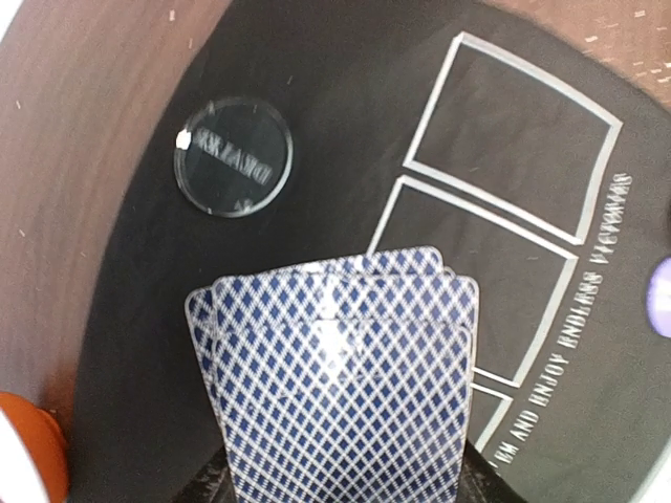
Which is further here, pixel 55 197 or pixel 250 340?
pixel 55 197

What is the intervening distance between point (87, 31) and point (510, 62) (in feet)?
0.994

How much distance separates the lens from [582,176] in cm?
14.6

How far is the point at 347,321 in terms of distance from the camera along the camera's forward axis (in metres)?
0.068

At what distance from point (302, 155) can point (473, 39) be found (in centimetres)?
10.3

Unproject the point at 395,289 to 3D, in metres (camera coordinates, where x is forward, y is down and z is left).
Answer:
(0.070, 0.006, -0.010)

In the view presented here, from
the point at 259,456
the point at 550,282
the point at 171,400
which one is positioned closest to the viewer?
the point at 259,456

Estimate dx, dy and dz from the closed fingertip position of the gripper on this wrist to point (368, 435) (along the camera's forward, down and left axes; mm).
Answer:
(-27, -16, -4)

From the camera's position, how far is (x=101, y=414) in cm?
18.2

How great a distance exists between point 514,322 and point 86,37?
0.356 metres

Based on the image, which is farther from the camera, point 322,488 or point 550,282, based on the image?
point 550,282

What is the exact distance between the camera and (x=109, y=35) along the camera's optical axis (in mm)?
184

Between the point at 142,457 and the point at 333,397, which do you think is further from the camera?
the point at 142,457

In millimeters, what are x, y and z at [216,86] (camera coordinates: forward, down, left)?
(164, -94, 69)

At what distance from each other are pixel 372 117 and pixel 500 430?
6.69 inches

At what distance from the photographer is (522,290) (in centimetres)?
15.4

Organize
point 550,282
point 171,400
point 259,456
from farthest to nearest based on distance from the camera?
point 171,400
point 550,282
point 259,456

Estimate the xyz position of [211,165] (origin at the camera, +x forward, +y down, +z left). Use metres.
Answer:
(0.162, -0.048, 0.067)

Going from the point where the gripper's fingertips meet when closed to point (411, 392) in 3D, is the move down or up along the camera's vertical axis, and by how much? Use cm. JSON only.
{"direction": "up", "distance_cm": 2.6}

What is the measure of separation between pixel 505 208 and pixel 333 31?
4.83 inches

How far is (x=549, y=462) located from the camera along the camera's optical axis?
0.154m

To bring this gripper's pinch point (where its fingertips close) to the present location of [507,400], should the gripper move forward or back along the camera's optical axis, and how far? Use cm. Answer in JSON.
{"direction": "forward", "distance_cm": 6.3}

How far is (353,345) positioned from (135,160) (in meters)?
0.188

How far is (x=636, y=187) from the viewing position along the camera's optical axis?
143 mm

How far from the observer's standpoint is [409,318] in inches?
2.69

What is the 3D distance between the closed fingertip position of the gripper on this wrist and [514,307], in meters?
0.105

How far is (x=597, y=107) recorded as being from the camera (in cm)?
13.8
